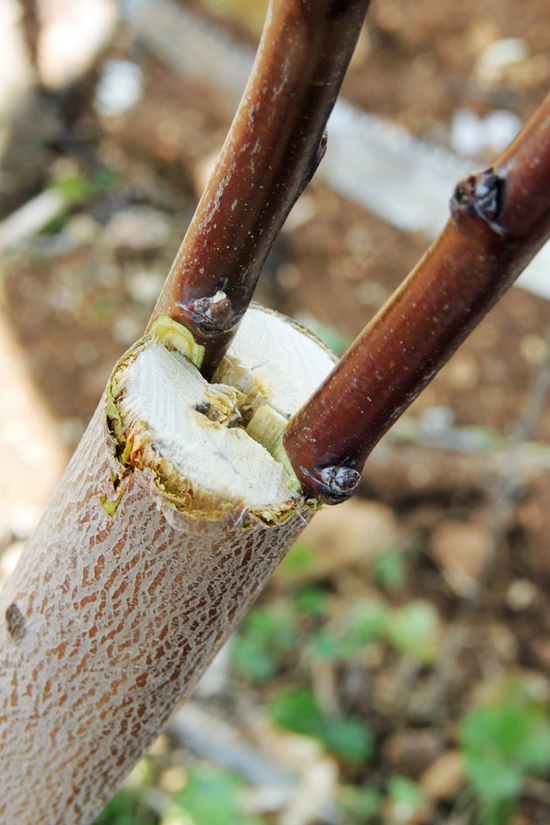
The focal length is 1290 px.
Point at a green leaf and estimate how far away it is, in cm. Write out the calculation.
Pixel: (322, 725)
Edge pixels: (274, 698), (372, 752)
Size in pixels = sqrt((372 - 274)^2 + (752 - 698)^2) = 112 px
Actual size: about 4.2 cm
Depth = focal length * actual size / size in pixels = 1290 * 4.2 / 112 = 48.4 cm
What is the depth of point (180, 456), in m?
0.271
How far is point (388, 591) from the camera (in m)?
0.549
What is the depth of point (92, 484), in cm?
27.7
